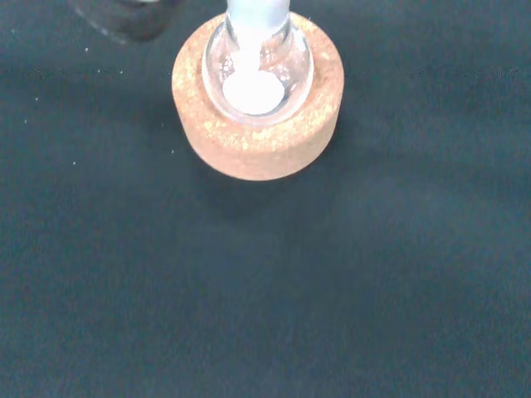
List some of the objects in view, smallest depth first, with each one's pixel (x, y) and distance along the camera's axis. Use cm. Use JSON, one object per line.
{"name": "clear glass container", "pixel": [257, 66], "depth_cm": 21.7}
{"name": "round cork stand", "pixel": [234, 149], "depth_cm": 22.3}

